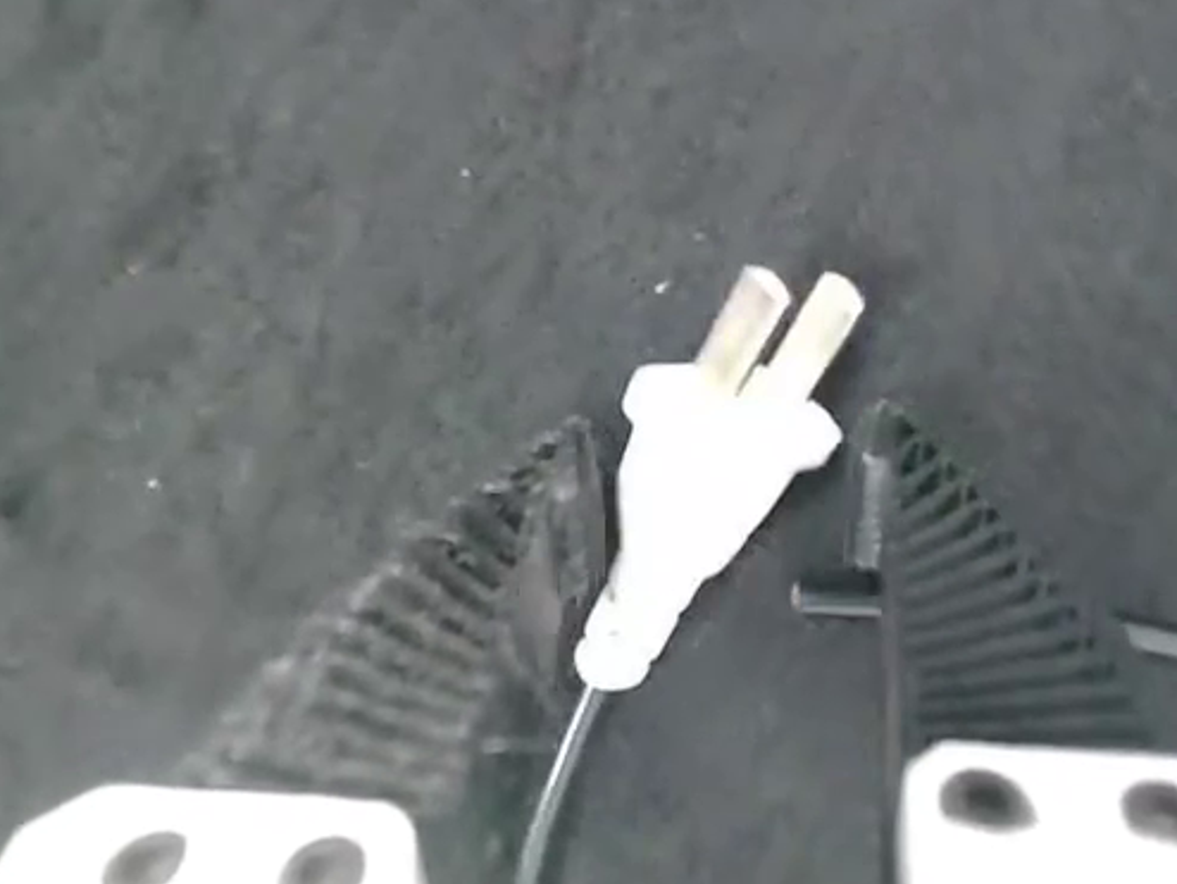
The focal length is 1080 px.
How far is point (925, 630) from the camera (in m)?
0.093
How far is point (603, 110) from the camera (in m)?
0.116
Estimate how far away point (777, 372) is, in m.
0.117
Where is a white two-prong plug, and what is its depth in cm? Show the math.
Position in the image: (699, 472)
Edges: (622, 402), (762, 520)
Apparent span = sqrt((762 - 622)^2 + (520 - 402)^2) = 183 px
Actual span ≈ 2.0 cm
Distance from the camera = focal length * actual span / apparent span = 1080 * 2.0 / 183 = 11.8 cm
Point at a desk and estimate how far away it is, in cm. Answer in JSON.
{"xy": [234, 44], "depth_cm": 11.1}
